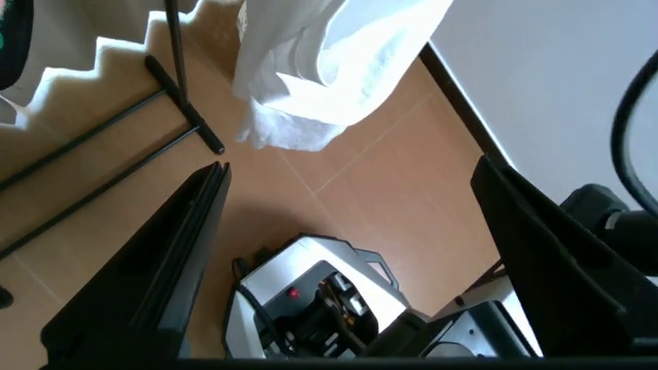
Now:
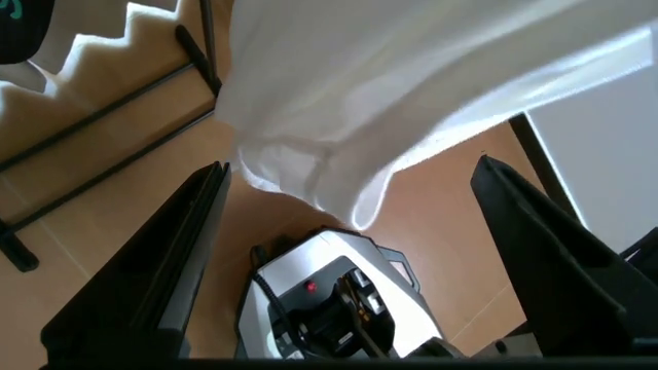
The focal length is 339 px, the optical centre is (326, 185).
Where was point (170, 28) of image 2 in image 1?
[139, 59]
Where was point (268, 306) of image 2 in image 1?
[254, 316]
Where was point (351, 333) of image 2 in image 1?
[336, 334]
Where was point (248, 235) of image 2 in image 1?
[229, 252]
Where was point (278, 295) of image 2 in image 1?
[262, 304]
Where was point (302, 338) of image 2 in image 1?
[290, 347]
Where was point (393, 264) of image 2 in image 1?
[371, 265]
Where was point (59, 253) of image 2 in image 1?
[34, 286]
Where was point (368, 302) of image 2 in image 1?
[351, 305]
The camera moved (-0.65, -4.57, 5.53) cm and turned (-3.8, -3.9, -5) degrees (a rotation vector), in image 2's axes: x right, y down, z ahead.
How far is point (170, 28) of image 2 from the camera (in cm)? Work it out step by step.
Same point in image 1: (139, 59)
Lens distortion: small
Corrected for the turn = (139, 59) rotated by (3.8, 3.9, 5) degrees = (176, 23)
Shift in x = 176 - 170 = 6 px, too small to triangulate
Depth by eye ≈ 110.6 cm
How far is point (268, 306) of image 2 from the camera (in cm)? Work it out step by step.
Same point in image 1: (254, 316)
Lens distortion: small
Corrected for the turn = (254, 316) rotated by (3.8, 3.9, 5) degrees = (269, 284)
Shift in y = 284 - 306 = -22 px
Pixels from centre = 284 - 185 = 99 px
Depth = (focal length * move down - pixels from centre * move ahead) / shift = (339 * (-4.57) - 99 * 5.53) / (-22) = (-1549.23 - 547.47) / (-22) = -2096.7 / (-22) = 95.3 cm
